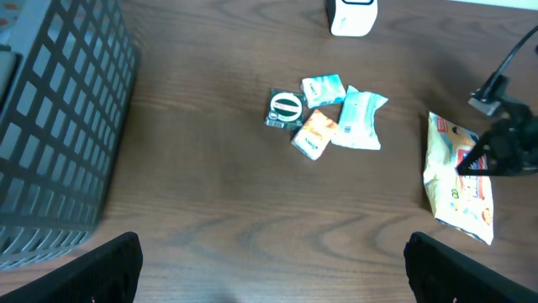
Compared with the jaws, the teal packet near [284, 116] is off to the right.
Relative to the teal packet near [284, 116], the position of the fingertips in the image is lower.
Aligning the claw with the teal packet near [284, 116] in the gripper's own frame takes 2.3 centimeters right and 8.1 centimeters down.
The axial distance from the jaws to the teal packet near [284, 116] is 38.2 centimeters.
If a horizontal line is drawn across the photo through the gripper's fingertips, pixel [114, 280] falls below it.
